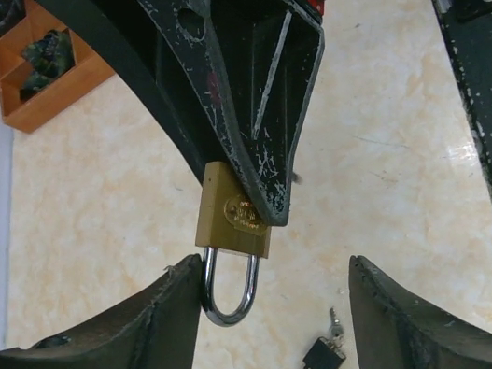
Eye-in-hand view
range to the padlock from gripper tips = 20 mm
